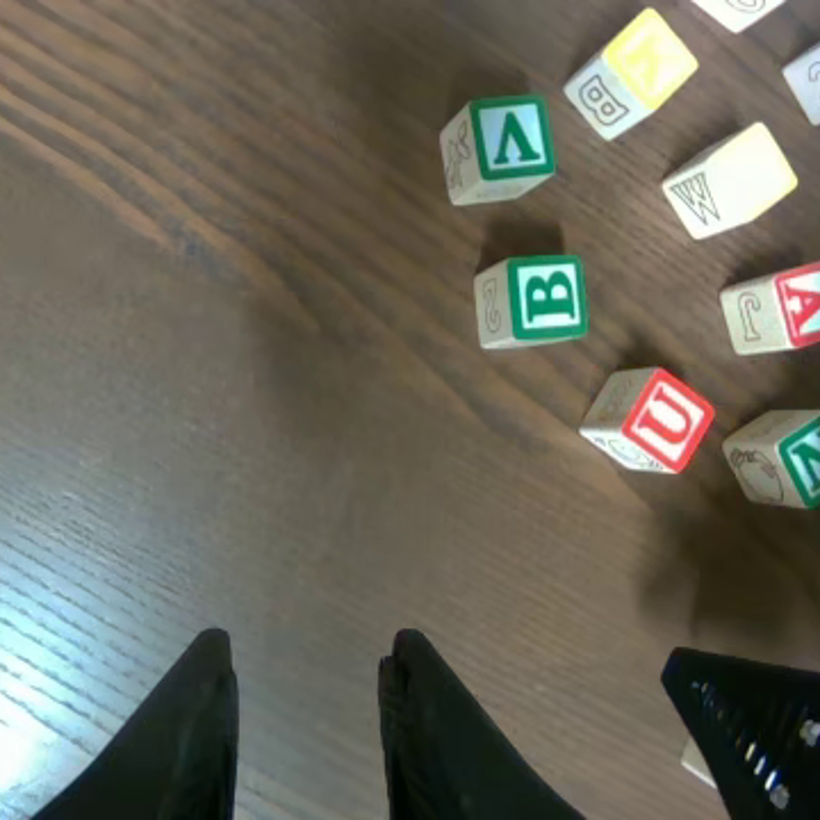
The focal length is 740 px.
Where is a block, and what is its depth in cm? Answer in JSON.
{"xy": [650, 417], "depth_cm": 27.4}
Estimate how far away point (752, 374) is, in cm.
31.7
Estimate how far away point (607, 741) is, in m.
0.303
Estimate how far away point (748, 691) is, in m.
0.229
